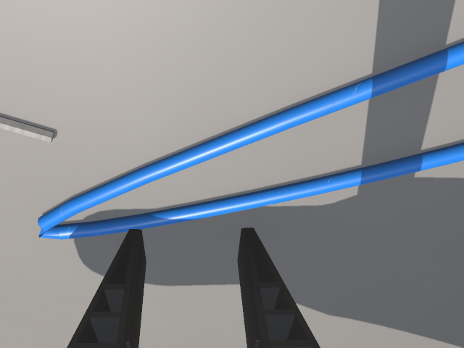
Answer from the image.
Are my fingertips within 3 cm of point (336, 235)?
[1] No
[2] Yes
1
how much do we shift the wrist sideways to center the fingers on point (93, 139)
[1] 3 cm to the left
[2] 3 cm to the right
1
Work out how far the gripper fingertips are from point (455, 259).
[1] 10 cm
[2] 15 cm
1
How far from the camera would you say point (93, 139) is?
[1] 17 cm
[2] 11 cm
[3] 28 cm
2
